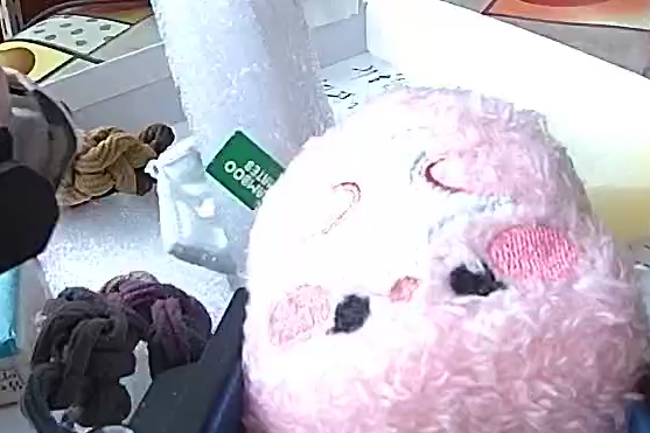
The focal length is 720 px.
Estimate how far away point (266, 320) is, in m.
0.094
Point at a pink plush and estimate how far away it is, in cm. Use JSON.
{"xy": [447, 347], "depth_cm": 8.2}
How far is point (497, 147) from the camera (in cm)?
10.6
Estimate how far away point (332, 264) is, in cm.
9.5
